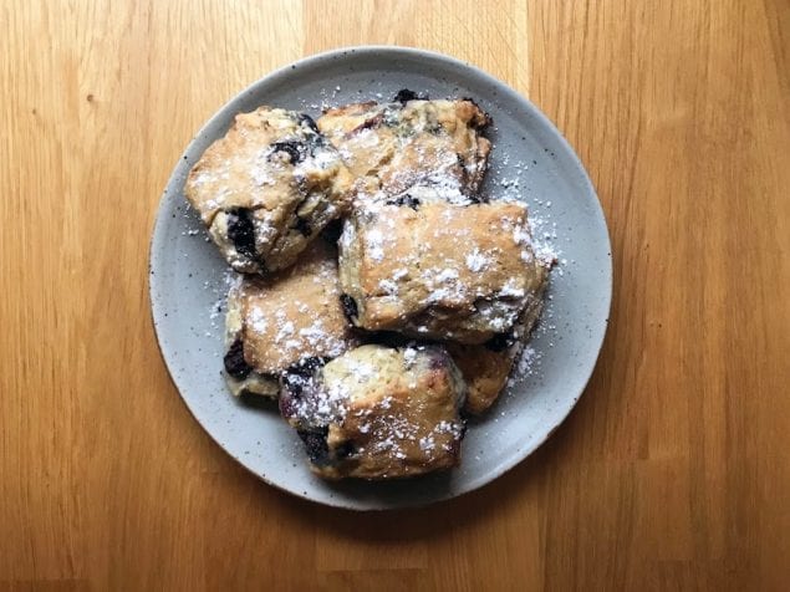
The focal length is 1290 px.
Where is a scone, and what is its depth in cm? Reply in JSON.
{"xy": [439, 269], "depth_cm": 57.9}
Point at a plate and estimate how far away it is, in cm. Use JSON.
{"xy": [508, 173], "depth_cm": 63.7}
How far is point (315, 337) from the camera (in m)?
0.608
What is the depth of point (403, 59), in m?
0.624
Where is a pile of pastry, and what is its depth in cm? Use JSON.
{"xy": [368, 277], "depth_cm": 58.0}
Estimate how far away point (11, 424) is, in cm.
65.4
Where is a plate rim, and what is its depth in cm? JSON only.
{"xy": [395, 52], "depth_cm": 62.2}
